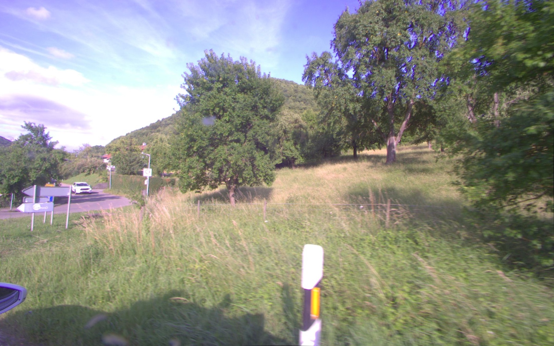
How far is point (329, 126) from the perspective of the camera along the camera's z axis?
25282mm

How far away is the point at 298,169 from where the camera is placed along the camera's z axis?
3609 cm

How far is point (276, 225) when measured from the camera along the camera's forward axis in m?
7.24

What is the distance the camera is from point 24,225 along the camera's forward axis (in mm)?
10151

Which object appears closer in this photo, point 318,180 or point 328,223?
point 328,223

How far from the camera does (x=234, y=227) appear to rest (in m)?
7.92

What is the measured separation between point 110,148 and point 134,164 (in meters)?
20.6

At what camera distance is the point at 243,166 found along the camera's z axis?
12.7 m

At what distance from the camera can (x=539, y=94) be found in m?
4.57

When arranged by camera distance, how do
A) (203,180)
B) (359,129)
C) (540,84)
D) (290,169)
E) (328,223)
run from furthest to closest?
1. (290,169)
2. (359,129)
3. (203,180)
4. (328,223)
5. (540,84)

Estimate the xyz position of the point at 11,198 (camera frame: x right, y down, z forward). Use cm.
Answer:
(-1978, 146, 2108)

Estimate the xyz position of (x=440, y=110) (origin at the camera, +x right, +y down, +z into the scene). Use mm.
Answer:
(13199, -5266, 22986)

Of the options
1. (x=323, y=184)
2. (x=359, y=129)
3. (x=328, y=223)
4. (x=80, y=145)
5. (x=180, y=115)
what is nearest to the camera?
(x=328, y=223)

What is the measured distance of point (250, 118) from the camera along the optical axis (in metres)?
13.1

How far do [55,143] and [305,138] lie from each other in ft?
84.1

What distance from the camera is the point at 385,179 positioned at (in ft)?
58.4

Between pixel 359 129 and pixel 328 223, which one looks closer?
pixel 328 223

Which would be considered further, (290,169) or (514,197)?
(290,169)

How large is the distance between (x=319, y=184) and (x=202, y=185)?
29.4 ft

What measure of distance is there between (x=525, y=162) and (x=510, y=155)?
894 mm

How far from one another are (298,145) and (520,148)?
3087 cm

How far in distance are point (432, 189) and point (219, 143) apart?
10.7m

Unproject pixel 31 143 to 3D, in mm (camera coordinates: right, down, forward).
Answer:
(-20093, -2735, 23126)
